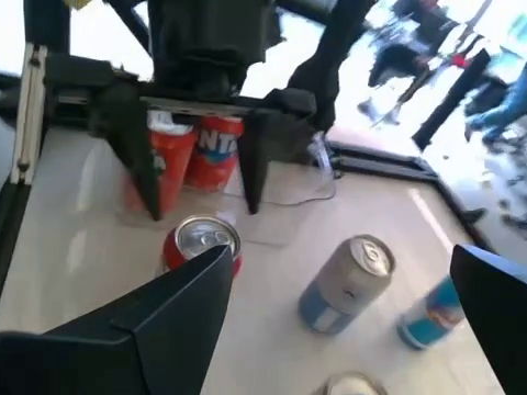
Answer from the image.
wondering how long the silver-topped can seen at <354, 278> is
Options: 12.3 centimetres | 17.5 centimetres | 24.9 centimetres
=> 12.3 centimetres
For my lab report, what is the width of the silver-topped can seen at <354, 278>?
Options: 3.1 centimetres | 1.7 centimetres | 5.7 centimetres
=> 5.7 centimetres
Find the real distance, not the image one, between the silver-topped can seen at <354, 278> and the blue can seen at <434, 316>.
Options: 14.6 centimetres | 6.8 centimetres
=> 14.6 centimetres
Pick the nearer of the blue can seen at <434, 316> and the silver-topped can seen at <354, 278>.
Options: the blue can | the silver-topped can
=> the silver-topped can
